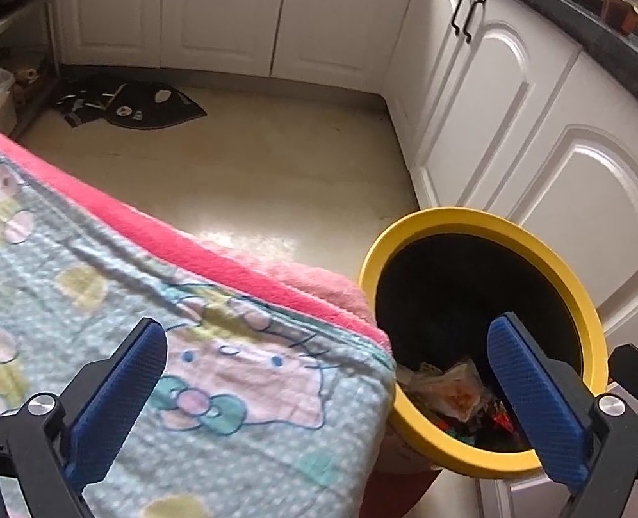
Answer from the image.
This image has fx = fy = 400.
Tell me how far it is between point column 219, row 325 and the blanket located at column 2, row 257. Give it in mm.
I'd say 161 mm.
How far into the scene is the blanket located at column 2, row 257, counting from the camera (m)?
0.205 m from the camera.
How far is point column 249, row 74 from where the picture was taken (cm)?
It's about 129.4 cm away.
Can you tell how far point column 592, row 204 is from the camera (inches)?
16.8 in or so.
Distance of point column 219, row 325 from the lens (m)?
I'd say 0.221 m.
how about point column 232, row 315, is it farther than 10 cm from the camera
yes
